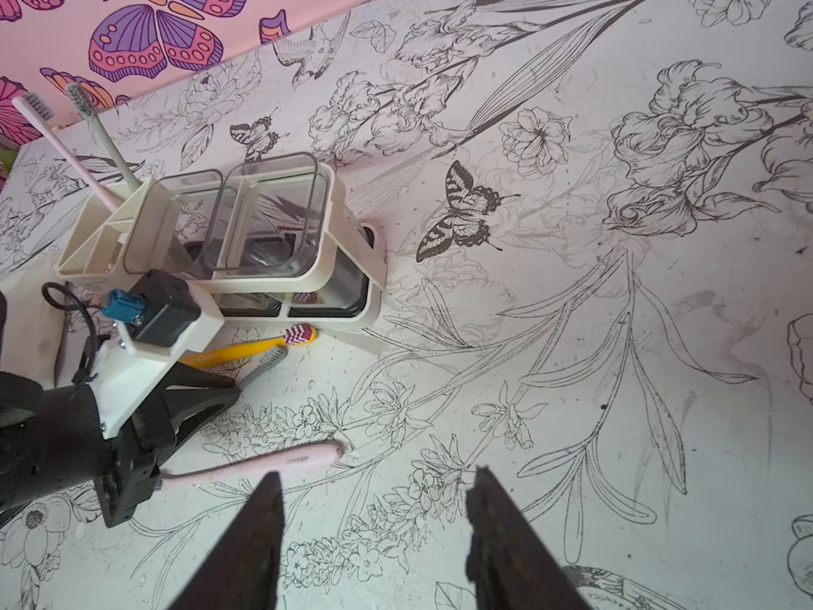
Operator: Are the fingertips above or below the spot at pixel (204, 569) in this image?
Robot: Above.
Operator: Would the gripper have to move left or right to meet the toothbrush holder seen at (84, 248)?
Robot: Left.
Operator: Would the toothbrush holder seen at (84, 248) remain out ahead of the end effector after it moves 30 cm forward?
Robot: No.
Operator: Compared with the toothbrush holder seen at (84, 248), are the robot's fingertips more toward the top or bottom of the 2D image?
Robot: Bottom.
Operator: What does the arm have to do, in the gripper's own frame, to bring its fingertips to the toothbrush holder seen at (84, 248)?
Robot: 22.8 cm left, 3.5 cm down, 21.7 cm forward.
